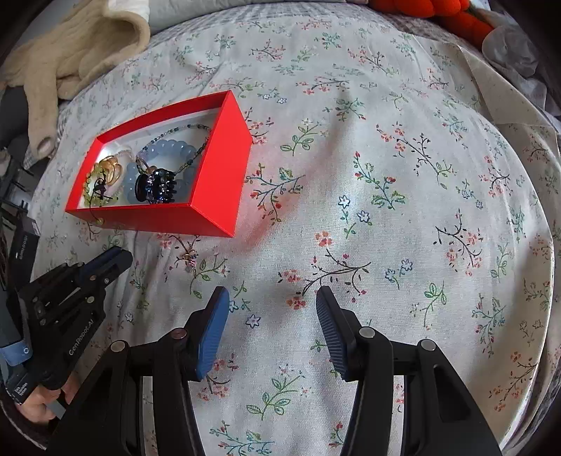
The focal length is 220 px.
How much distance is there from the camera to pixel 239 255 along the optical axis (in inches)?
5.77

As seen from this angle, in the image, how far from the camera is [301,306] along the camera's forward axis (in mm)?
133

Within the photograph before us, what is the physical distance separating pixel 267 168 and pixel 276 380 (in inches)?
6.18

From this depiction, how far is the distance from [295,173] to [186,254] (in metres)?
0.104

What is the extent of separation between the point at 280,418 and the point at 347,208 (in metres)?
0.155

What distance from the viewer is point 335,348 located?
0.261ft

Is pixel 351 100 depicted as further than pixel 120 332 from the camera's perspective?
Yes

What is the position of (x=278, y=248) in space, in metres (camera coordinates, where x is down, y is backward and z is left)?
(0.008, -0.143, -0.003)

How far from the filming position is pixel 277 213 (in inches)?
5.96

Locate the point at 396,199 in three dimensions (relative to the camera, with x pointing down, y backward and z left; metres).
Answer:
(-0.029, -0.143, -0.091)

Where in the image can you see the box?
[217, 175]

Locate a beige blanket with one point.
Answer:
[70, 59]

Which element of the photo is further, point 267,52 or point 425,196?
point 267,52

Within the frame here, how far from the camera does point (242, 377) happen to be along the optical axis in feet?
0.392

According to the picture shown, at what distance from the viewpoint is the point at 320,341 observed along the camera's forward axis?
126 mm

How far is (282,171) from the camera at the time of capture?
0.165 metres

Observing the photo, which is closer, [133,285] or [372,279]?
[372,279]

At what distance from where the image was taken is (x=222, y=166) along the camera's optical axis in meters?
0.129

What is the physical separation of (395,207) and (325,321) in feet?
0.329

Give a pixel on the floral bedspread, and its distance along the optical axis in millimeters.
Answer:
(385, 210), 142 millimeters
